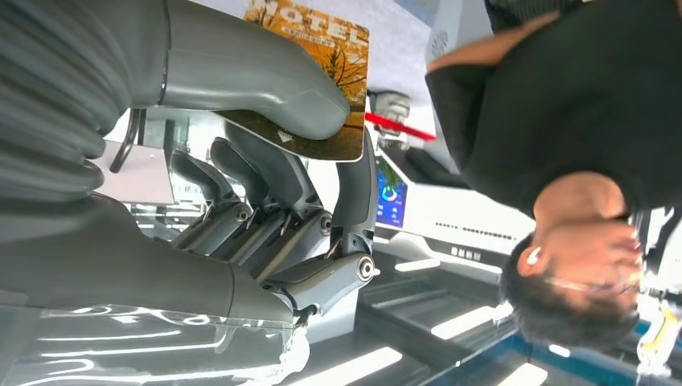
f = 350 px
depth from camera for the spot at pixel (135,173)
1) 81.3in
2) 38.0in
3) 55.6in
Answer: 2
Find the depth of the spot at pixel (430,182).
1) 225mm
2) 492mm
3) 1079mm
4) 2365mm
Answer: 3
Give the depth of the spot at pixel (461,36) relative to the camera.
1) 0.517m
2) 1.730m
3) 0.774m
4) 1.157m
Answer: 4
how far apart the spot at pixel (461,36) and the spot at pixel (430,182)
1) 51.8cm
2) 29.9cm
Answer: 1
